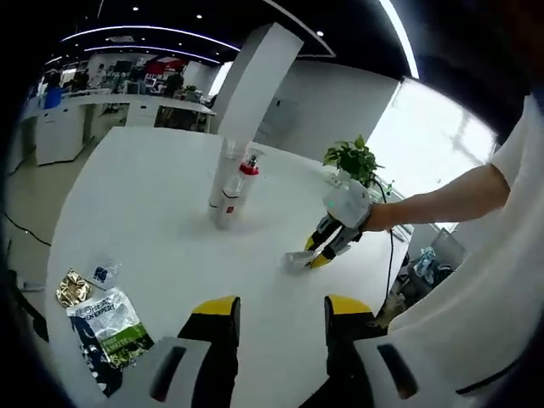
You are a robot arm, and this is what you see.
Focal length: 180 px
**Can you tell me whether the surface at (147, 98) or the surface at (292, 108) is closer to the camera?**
The surface at (147, 98)

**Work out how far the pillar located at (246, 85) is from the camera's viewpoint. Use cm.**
209.5 cm

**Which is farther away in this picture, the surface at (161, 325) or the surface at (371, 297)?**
The surface at (371, 297)

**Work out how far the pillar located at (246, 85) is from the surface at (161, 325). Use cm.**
282.9 cm

